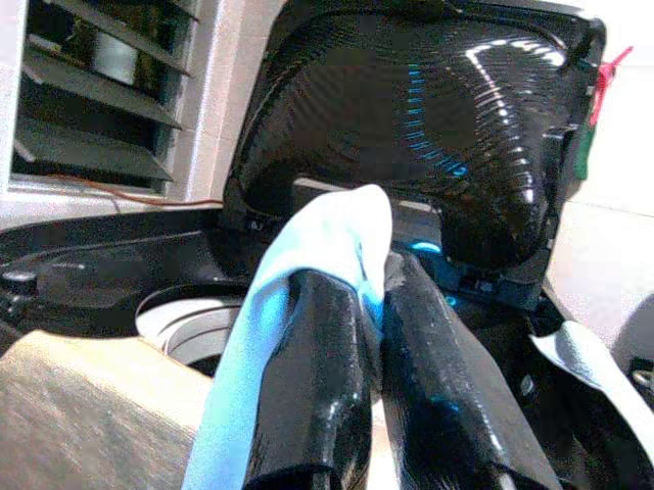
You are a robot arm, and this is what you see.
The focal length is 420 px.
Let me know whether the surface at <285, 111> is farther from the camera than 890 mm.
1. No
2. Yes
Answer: 1
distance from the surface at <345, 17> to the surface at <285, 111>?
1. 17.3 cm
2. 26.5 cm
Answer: 1
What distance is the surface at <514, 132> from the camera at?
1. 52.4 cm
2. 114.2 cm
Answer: 1
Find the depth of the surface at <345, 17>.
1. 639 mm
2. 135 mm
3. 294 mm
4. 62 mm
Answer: 1
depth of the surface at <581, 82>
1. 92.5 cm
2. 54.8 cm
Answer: 2
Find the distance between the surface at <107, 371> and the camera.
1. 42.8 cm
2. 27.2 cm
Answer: 2
